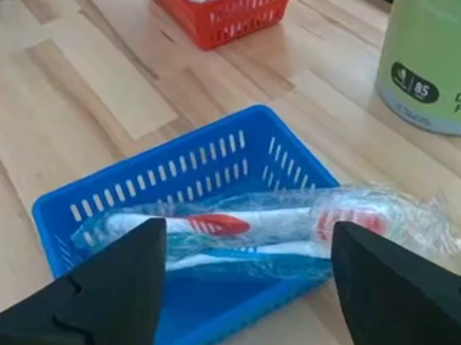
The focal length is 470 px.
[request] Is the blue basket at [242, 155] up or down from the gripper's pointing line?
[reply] down
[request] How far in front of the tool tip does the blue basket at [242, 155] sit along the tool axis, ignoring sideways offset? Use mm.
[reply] 196 millimeters
